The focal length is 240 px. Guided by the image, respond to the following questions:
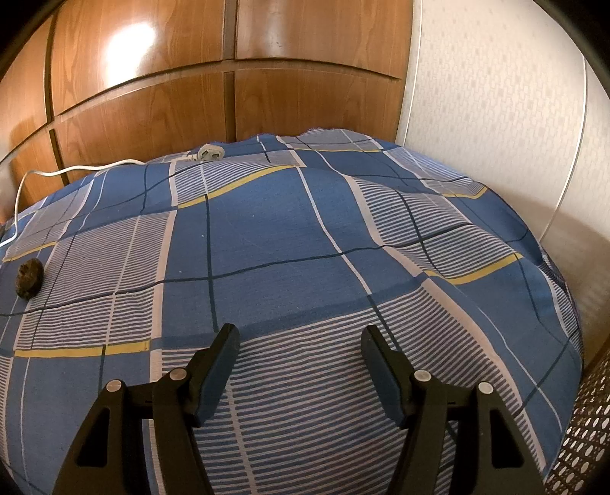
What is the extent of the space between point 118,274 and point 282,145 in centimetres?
31.2

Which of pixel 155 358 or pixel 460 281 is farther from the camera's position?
pixel 460 281

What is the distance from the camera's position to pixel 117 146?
290 mm

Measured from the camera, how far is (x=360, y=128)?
441 mm

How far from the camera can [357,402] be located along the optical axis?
0.304ft

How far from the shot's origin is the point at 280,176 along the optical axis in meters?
0.202

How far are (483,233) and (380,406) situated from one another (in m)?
0.174

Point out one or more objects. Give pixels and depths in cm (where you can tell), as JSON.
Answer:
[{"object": "white wall", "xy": [515, 114]}, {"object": "plug", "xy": [208, 153], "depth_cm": 27.1}]

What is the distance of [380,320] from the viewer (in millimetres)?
128

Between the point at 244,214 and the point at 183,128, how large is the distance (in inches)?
11.38

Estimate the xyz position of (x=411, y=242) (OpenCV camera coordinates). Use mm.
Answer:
(94, -20, 182)

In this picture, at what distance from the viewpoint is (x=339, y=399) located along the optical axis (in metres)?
0.094

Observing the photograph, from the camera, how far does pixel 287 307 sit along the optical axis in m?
0.133

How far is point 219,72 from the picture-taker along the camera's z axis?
282 mm

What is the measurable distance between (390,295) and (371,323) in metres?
0.025

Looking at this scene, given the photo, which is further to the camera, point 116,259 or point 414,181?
point 414,181

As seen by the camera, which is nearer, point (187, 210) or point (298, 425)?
point (298, 425)

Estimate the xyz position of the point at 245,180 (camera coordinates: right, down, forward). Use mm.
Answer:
(-52, -81, 207)
